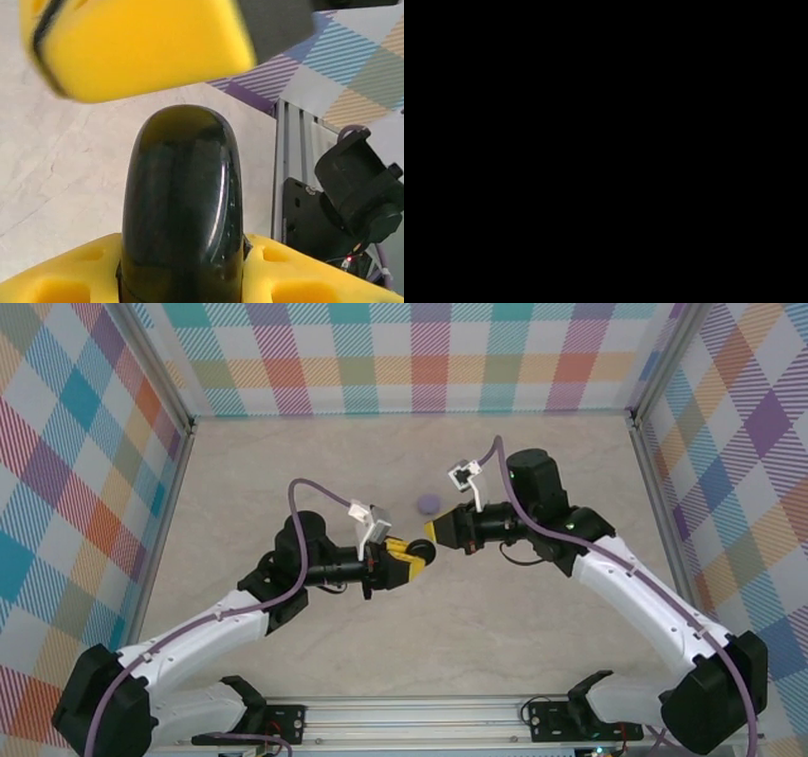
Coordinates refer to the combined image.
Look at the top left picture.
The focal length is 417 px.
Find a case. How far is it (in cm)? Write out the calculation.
Pixel: (183, 210)
Edges: (122, 227), (243, 237)
Size in the image = √((243 − 122)² + (237 − 227)²) = 121 px
True size ≈ 1.9 cm
Depth = focal length × true size ÷ size in the image = 417 × 1.9 ÷ 121 = 6.5 cm
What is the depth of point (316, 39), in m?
0.681
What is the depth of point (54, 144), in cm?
43.8
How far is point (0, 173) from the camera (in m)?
0.383
